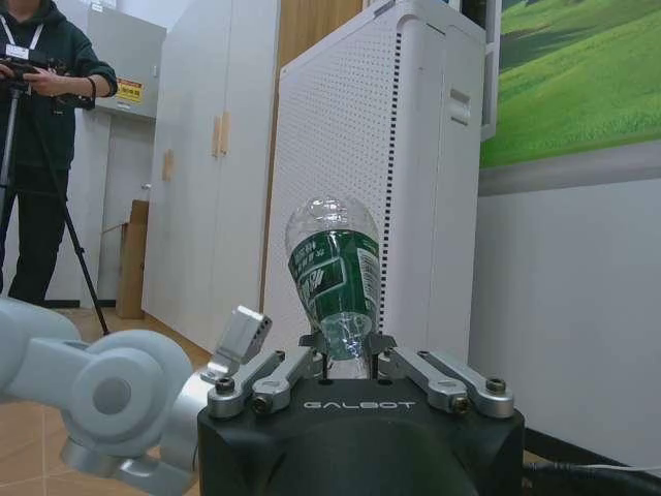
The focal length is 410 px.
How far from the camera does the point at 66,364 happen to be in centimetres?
29.1

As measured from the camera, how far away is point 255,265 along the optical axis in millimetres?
1314

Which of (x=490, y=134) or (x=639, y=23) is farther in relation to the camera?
(x=490, y=134)

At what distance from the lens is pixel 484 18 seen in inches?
49.18

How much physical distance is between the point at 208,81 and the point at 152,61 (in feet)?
4.914

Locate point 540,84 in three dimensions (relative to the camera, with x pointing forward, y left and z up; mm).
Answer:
(1095, -589, 457)

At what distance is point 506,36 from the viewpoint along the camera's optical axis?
1186 mm

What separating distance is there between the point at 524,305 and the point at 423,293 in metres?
0.397

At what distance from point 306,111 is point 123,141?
232.0cm

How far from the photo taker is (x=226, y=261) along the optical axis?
1506mm

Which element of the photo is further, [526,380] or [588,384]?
[526,380]

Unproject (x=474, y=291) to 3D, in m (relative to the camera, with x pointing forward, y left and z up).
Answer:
(1.227, -0.454, -0.124)

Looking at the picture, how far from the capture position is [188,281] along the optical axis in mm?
1846

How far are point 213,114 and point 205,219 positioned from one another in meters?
0.449

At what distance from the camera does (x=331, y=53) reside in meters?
1.054

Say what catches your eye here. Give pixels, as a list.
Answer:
- crushed green-label plastic bottle (336, 273)

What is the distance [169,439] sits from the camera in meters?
0.281

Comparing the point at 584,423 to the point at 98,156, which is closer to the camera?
the point at 584,423
